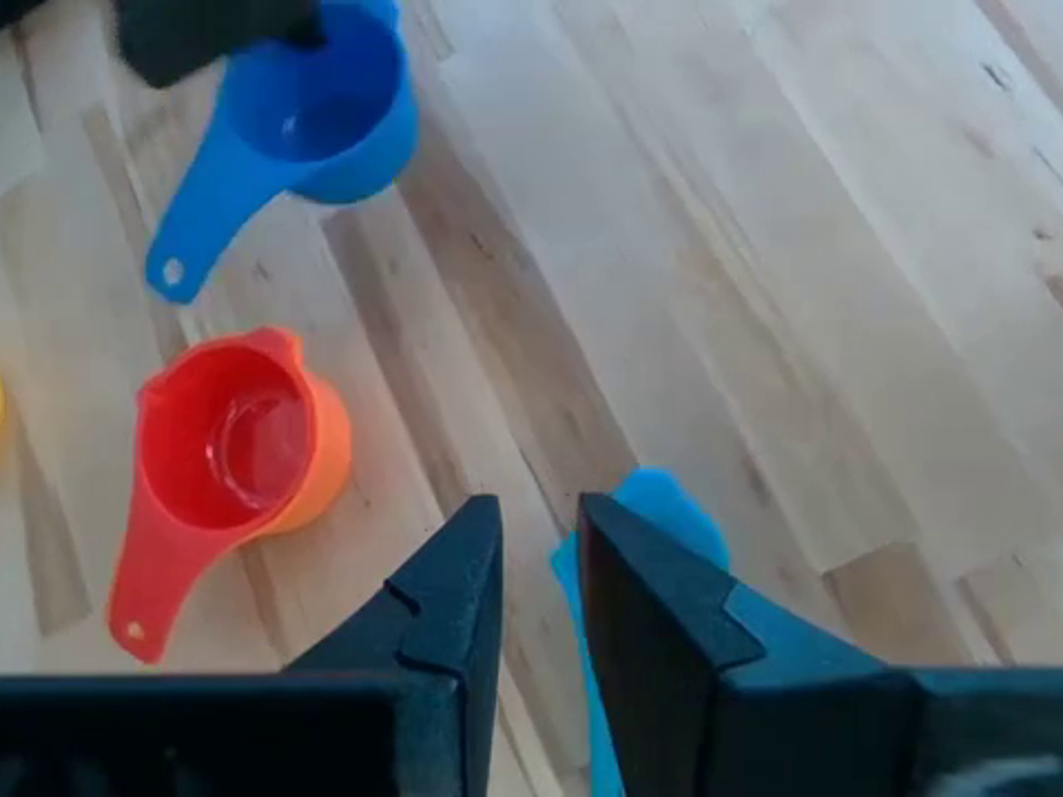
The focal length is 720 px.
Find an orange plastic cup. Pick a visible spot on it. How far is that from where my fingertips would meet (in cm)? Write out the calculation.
Where the fingertips would meet: pixel (546, 524), depth ≈ 10.9 cm
Orange plastic cup: pixel (244, 421), depth ≈ 33.7 cm
Ahead = object depth − fingertip depth = 33.7 − 10.9 = 22.8 cm
Right of the fingertips ≈ -12.0 cm
Down from the fingertips ≈ -0.9 cm
Straight-line distance = √(ahead² + right² + down²) = √(22.8² + (-12.0)² + (-0.9)²) = 25.8 cm
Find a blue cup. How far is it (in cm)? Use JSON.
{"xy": [313, 131], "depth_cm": 28.7}
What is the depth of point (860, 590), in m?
0.284
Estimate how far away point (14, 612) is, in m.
0.362
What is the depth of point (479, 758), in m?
0.075
